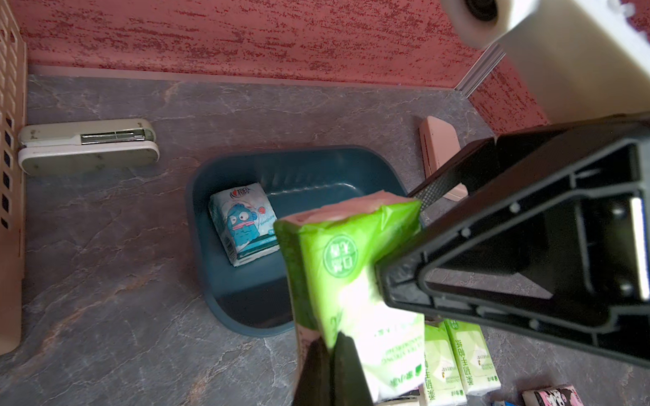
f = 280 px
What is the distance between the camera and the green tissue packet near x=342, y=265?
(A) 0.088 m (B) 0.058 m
A
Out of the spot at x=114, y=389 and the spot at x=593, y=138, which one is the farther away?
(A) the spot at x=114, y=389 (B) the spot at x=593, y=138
A
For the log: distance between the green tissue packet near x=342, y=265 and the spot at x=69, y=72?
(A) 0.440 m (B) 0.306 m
A
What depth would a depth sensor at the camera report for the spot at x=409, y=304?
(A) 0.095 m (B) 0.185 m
A
